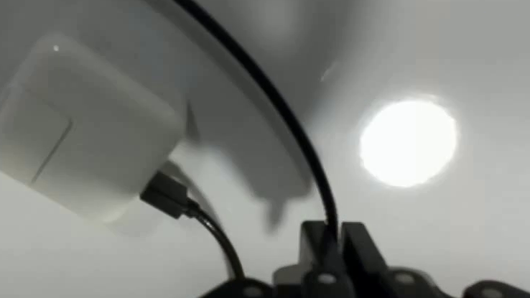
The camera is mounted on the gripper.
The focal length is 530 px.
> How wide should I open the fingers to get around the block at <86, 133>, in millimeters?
44 millimeters
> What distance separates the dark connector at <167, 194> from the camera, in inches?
6.9 inches
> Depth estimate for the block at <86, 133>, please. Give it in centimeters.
14.3 centimeters
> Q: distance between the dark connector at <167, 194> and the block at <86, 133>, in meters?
0.040 meters
